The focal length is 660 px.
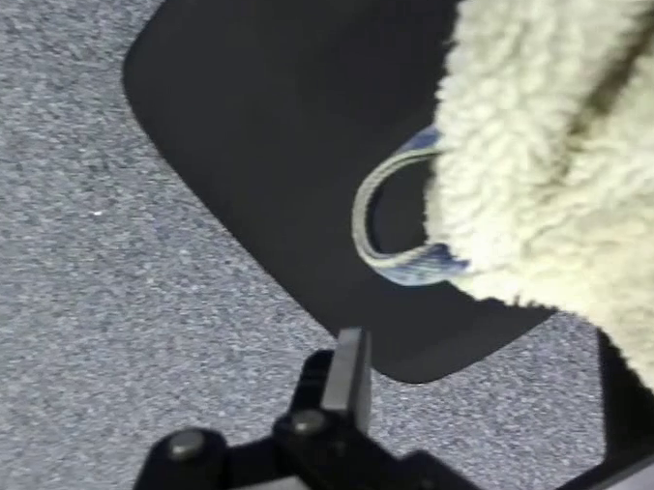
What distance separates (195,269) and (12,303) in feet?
1.288

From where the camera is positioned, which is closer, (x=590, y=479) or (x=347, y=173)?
(x=590, y=479)

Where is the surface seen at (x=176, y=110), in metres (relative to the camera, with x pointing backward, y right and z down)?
(-0.632, -0.134, -0.122)

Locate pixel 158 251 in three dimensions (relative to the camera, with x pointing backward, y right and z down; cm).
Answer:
(-126.5, -30.4, 1.4)

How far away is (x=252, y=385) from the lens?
1.337m

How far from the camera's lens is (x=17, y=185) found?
127.4cm

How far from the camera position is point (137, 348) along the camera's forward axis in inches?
53.50

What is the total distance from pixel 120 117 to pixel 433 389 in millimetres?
739

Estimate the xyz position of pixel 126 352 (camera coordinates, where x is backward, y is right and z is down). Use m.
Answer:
(-1.369, -0.391, 0.214)

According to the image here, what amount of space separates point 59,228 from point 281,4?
858 millimetres

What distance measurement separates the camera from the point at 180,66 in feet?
2.002

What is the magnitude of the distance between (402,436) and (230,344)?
1.267ft

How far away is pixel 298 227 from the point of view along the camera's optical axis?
0.654 meters

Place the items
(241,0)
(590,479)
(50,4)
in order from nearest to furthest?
(590,479)
(241,0)
(50,4)

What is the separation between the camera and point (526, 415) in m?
1.230

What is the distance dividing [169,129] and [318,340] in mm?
697

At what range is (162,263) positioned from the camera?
127.2 cm

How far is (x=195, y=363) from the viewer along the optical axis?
134.4 cm

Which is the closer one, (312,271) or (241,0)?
(241,0)

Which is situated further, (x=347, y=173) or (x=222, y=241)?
(x=222, y=241)

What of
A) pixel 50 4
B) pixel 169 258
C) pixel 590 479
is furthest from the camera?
pixel 169 258

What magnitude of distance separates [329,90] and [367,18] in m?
0.070

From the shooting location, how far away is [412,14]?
0.555 m
